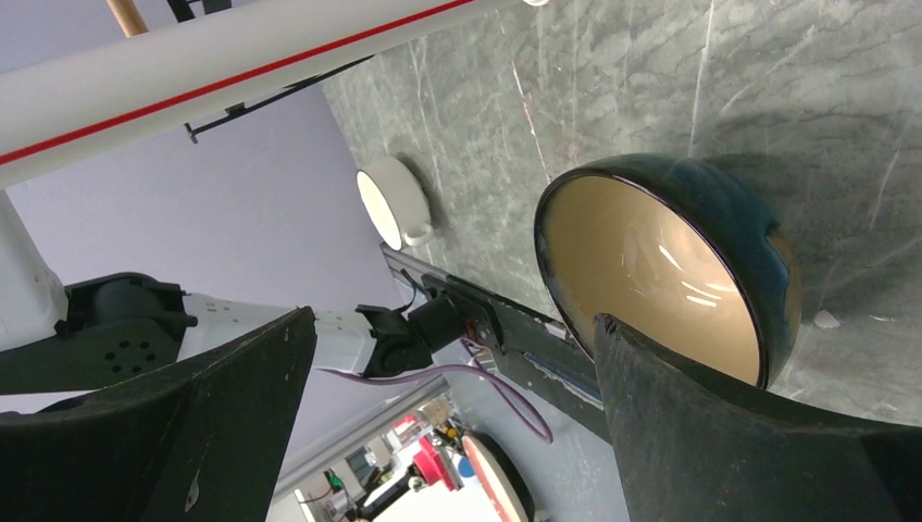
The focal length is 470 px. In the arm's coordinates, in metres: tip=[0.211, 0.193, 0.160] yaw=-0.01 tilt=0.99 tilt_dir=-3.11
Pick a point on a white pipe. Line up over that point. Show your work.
White pipe: pixel (85, 102)
Where the gripper would land: (749, 151)
Error right in the image ≈ -0.074 m
Error up in the image ≈ 0.060 m
Image right, in the arm's axes = (cos(yaw), sin(yaw)) = (cos(-0.01), sin(-0.01)) = (1.000, -0.010)
Image up, in the arm's axes = (-sin(yaw), cos(yaw)) = (0.010, 1.000)
Move = error right × image right + error up × image up = -0.074 × (1.000, -0.010) + 0.060 × (0.010, 1.000) = (-0.073, 0.061) m
New position = tip + move = (0.211, 0.193) + (-0.073, 0.061) = (0.138, 0.254) m
Length of the move = √((-0.073)² + 0.061²) = 0.095 m
Lined up to begin with (within 0.02 m)? 0.095 ≥ 0.02, so no
